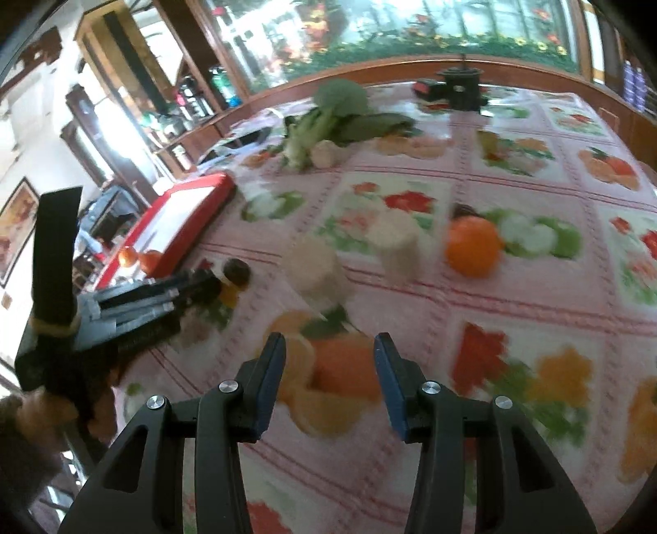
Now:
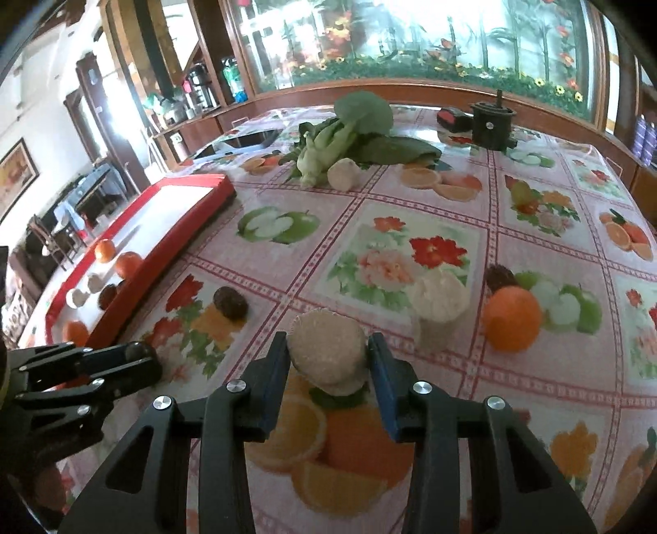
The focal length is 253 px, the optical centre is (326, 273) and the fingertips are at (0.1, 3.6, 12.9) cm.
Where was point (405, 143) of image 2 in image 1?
[380, 118]
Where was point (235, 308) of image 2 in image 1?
[240, 273]
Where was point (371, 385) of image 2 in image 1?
[351, 316]
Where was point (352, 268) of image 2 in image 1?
[334, 227]
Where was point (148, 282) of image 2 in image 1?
[168, 271]
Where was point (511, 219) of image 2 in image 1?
[481, 167]
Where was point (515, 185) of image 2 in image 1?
[487, 138]
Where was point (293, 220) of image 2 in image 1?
[285, 199]
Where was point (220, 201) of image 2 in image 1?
[224, 195]
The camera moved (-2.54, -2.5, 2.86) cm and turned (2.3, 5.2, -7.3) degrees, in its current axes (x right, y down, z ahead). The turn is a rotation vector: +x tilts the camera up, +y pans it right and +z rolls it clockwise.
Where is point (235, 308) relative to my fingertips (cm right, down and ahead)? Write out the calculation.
Same point in image 1: (240, 273)
Lens distortion: small
With the camera's turn undone = (240, 273) rotated by (-2.3, -5.2, 7.3) degrees = (214, 270)
Disparity in y = 270 − 308 = -38 px
Pixels from centre = 270 − 273 = -3 px
Depth = (focal length × move down − pixels from centre × move ahead) / disparity = (253 × (-2.5) − (-3) × 2.86) / (-38) = (-632.5 − (-8.58)) / (-38) = -623.92 / (-38) = 16.4 cm
Right of the camera ≈ -6.2 cm
Down from the camera ≈ 2.3 cm
From the fingertips = (right, down, depth) − fingertips = (-6.2, 2.3, 16.4) − (0.1, 3.6, 12.9) = (-6.3, -1.3, 3.5) cm
Between the fingers? no
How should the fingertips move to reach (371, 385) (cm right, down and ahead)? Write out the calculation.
Same point in image 1: (351, 316)
Lens distortion: too large to triangulate
Depth ≈ 11.9 cm
Right of the camera ≈ 2.3 cm
Down from the camera ≈ 5.7 cm
From the fingertips = (right, down, depth) − fingertips = (2.3, 5.7, 11.9) − (0.1, 3.6, 12.9) = (2.2, 2.1, -1.0) cm
Between the fingers? maybe
